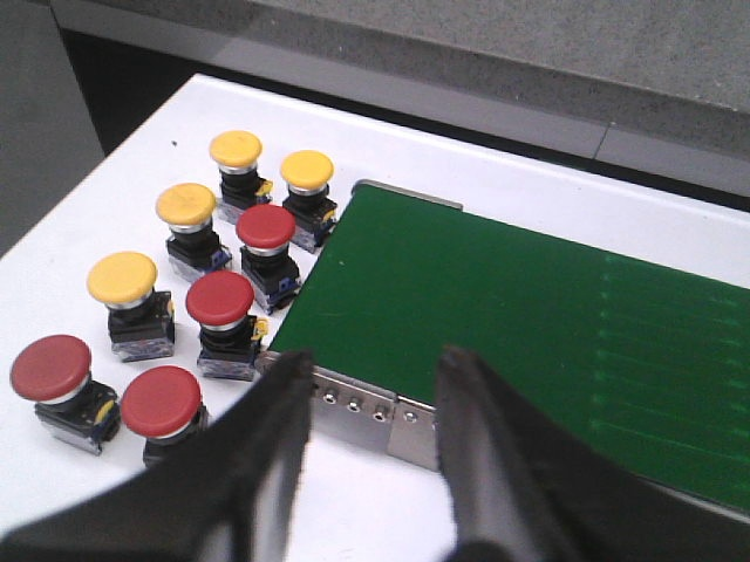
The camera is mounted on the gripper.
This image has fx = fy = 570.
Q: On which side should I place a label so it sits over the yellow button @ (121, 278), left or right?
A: Left
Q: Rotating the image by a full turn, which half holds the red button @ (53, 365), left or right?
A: Left
